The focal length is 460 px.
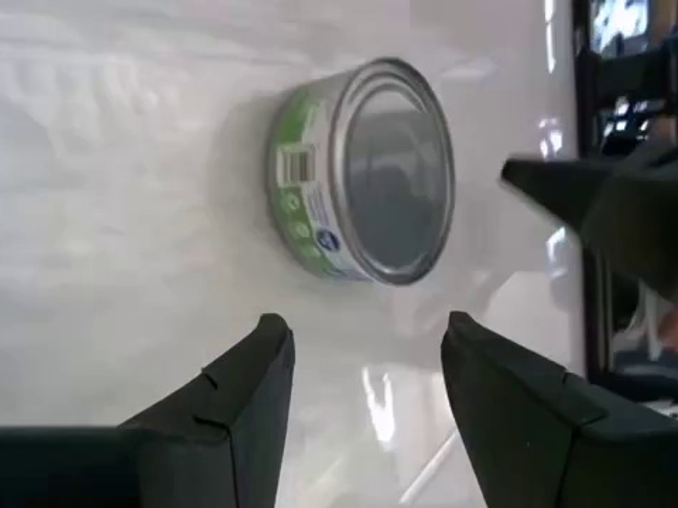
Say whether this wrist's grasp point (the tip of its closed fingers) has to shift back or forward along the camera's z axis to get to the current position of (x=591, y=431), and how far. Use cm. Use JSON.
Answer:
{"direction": "back", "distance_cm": 5.3}

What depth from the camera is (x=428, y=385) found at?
272mm

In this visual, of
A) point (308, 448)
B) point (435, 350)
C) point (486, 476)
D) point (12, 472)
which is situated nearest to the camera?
point (12, 472)

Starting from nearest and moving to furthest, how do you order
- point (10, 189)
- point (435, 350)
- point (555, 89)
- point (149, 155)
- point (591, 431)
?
point (591, 431) < point (10, 189) < point (149, 155) < point (435, 350) < point (555, 89)

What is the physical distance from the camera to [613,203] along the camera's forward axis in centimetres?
18.0

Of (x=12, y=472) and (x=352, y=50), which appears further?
(x=352, y=50)

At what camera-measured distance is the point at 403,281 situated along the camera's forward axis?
0.176 metres

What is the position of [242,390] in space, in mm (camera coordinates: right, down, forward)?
(-15, 20, 68)

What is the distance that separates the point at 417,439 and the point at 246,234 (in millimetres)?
169

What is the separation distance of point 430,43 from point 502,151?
4.87 inches

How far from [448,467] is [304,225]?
21.4 centimetres

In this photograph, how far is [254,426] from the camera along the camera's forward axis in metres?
0.070

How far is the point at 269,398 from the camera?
0.078 m

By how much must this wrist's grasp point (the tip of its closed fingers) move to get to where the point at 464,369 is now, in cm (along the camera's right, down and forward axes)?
(1.8, 0.3, -1.9)

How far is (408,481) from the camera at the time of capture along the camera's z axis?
0.840ft

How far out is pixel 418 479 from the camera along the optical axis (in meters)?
0.264

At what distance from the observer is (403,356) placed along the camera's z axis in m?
0.249

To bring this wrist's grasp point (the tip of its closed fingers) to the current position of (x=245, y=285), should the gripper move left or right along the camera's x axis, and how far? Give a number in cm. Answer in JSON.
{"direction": "left", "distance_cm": 4.0}

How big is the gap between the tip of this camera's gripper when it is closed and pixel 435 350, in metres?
0.180

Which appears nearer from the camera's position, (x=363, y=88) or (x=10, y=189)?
(x=10, y=189)

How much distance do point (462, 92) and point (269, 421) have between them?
27.8 centimetres

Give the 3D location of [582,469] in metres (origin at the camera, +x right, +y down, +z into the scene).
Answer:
(0.030, 0.026, 0.056)

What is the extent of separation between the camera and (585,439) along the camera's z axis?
56 mm

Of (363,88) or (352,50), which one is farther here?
(352,50)

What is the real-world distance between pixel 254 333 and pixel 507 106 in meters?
0.340

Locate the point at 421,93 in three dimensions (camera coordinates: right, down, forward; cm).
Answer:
(3.3, -6.4, 18.4)
